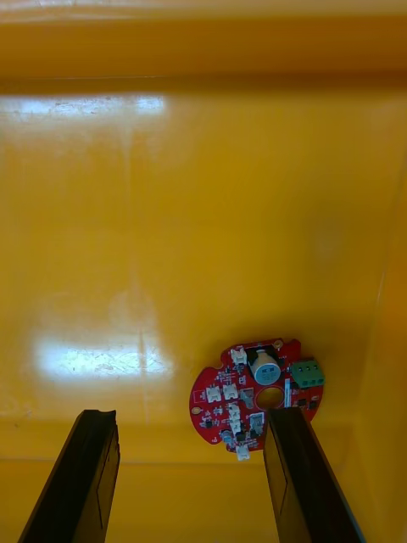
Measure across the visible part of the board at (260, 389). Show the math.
Real size: about 9.1 cm
Edges: (195, 430), (311, 358)
Apparent size = sqrt((311 - 195)^2 + (430 - 358)^2) = 137 px
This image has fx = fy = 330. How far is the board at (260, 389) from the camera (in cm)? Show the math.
Distance from the camera = focal length * real size / apparent size = 330 * 9.1 / 137 = 21.9 cm
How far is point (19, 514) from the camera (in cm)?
23.6
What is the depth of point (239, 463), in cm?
25.1
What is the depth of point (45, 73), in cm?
15.6
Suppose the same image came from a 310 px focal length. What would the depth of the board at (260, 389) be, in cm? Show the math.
Distance from the camera = focal length * real size / apparent size = 310 * 9.1 / 137 = 20.6 cm
